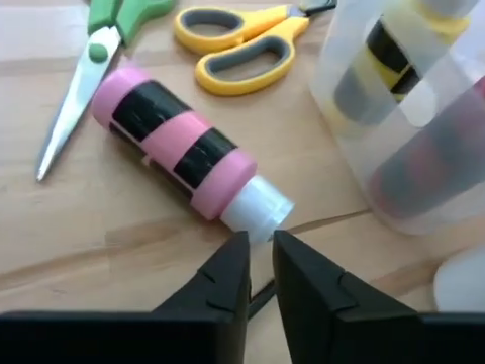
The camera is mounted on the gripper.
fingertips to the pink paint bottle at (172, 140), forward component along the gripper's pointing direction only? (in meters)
0.039
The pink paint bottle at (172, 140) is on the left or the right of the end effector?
left
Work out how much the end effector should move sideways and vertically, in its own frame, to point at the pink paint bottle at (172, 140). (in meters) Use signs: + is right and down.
(-0.036, -0.026)
